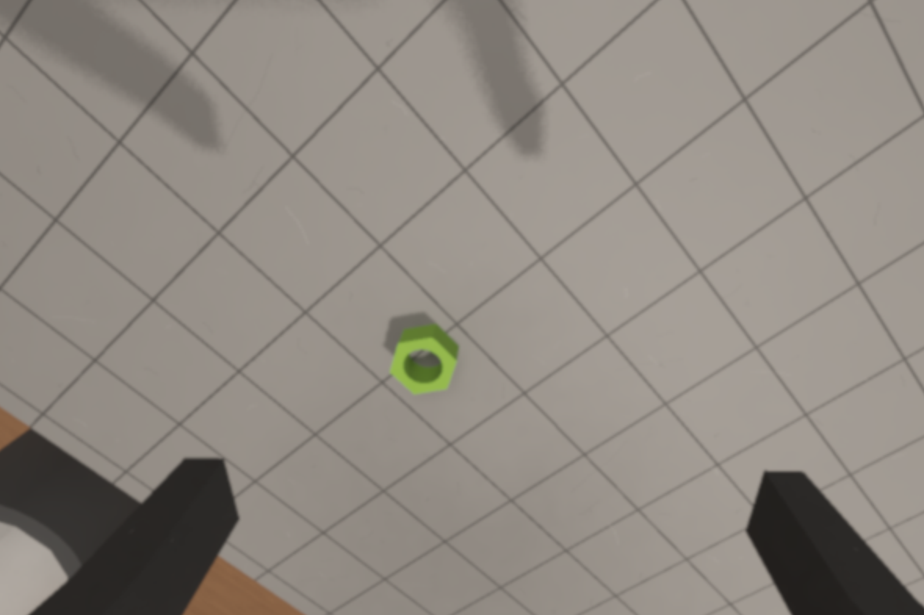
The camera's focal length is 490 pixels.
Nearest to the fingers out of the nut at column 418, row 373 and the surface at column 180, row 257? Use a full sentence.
Of the nut at column 418, row 373 and the surface at column 180, row 257, the one the claw is nearest to is the nut at column 418, row 373.
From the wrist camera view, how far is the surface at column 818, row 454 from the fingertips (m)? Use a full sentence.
The distance from the fingertips to the surface at column 818, row 454 is 0.219 metres.
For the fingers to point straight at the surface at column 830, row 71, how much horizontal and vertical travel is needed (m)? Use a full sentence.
The horizontal and vertical correction to target the surface at column 830, row 71 is 0.118 metres to the right and 0.076 metres up.
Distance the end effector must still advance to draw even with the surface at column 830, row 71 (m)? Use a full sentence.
Projected onto the approach axis, the distance from the fingertips to the surface at column 830, row 71 comes to 0.122 metres.
